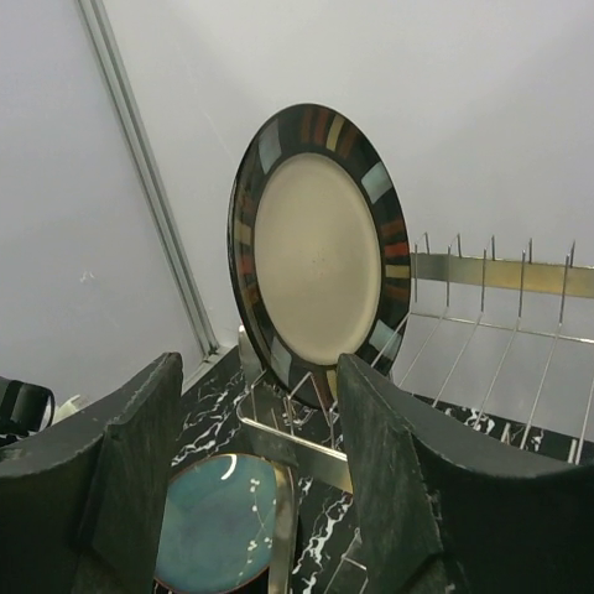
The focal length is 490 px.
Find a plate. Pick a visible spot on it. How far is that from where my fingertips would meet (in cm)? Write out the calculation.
Where the fingertips would meet: pixel (257, 365), depth: about 14.9 cm
Plate: pixel (317, 229), depth: about 36.8 cm
Forward = object depth - fingertip depth = 36.8 - 14.9 = 21.9 cm
Right of the fingertips: about 4.3 cm
Down from the fingertips: about -7.4 cm
Straight-line distance = sqrt(forward^2 + right^2 + down^2) = sqrt(21.9^2 + 4.3^2 + (-7.4)^2) = 23.5 cm
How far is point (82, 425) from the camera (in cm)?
9.0
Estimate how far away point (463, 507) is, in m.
0.06
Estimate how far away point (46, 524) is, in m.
0.06
